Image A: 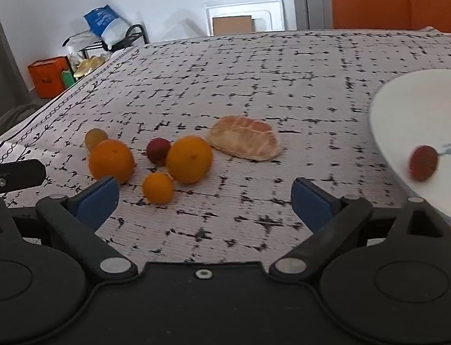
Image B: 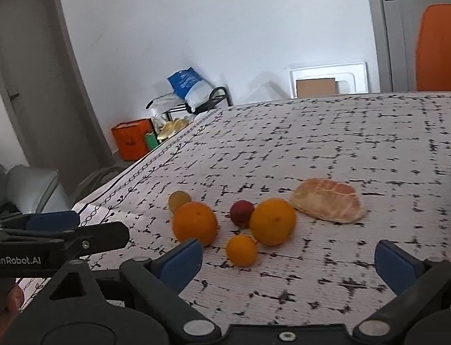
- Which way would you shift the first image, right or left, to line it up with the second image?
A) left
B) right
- B) right
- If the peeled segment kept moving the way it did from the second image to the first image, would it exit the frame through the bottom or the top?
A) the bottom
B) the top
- B) the top
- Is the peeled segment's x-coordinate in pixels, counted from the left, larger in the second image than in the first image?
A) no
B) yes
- B) yes
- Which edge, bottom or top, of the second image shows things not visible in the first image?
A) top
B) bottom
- A) top
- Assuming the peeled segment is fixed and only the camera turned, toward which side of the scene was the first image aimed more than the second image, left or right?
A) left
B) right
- B) right
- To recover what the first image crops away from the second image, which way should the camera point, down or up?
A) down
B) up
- B) up
